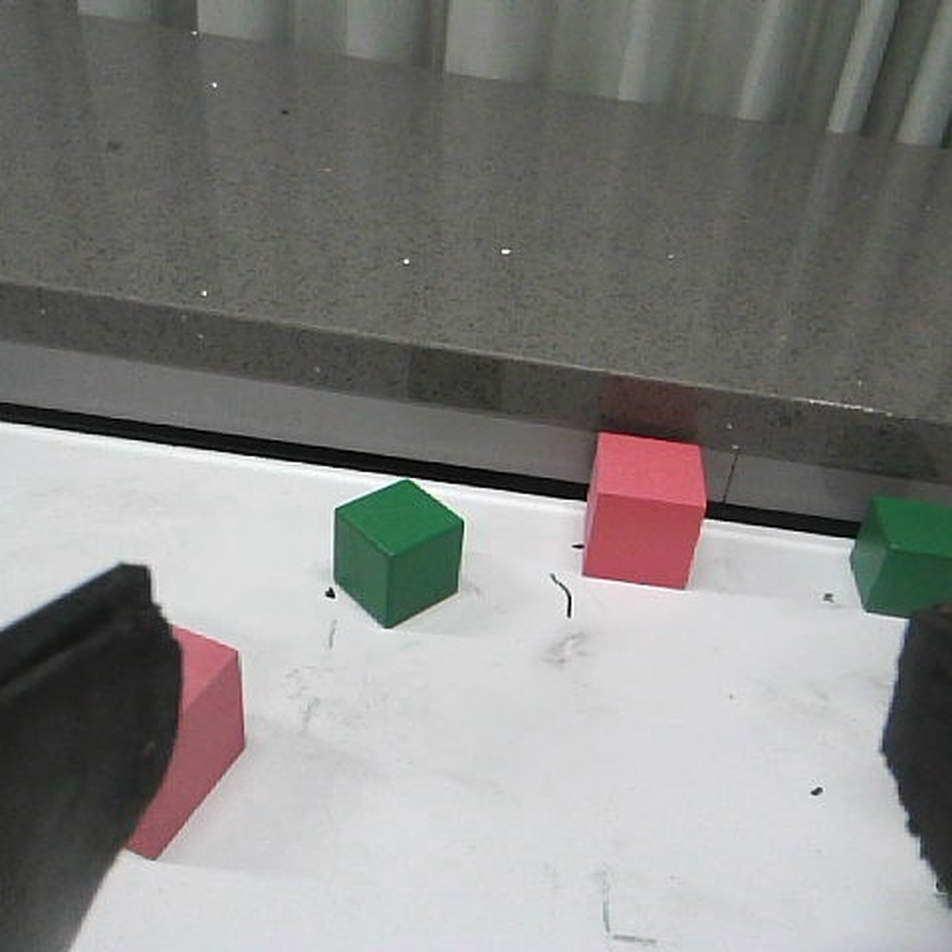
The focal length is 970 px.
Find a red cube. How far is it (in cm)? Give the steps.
Location: (645, 506)
Edge pixels: (635, 582), (656, 441)
Apparent span = √((656 - 635)² + (582 - 441)²) = 143 px
Actual span ≈ 8.0 cm
Distance from the camera = focal length × actual span / apparent span = 970 × 8.0 / 143 = 54.3 cm
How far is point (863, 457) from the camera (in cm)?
57.4
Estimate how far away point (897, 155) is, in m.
1.037
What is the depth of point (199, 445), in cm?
60.2
